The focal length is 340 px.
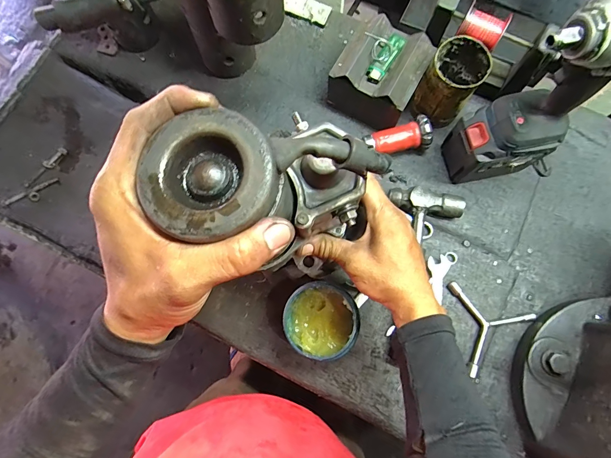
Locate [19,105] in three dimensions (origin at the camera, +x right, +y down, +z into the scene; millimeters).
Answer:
(-490, -212, 590)

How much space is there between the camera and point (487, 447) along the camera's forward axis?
25.3 centimetres

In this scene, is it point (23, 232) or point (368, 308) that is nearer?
point (368, 308)

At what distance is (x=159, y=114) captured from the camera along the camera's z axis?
192mm

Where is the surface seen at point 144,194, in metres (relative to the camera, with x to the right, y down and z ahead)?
(-0.086, -0.019, 0.185)

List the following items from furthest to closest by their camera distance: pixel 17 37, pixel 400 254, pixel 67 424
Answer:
pixel 17 37
pixel 400 254
pixel 67 424

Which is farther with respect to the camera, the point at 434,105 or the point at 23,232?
the point at 23,232

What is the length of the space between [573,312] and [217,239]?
50.0 centimetres

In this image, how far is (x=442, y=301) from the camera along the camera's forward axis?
1.629 ft

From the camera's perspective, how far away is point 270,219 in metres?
0.19

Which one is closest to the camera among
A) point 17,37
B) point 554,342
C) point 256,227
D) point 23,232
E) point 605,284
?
point 256,227

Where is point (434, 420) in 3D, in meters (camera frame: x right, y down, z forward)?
(0.099, 0.147, 0.265)

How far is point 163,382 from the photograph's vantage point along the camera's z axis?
1236mm

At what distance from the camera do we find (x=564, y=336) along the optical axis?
0.45m

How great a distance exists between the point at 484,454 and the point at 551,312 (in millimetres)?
313

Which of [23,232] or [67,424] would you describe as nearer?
[67,424]

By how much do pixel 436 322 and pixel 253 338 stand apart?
28.8 cm

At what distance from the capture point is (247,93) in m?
0.58

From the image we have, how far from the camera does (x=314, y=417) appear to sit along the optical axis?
0.51 m

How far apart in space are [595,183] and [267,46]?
0.58 meters

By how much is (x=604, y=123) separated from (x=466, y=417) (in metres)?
0.56

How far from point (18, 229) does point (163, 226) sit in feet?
1.84

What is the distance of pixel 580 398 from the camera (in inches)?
16.13
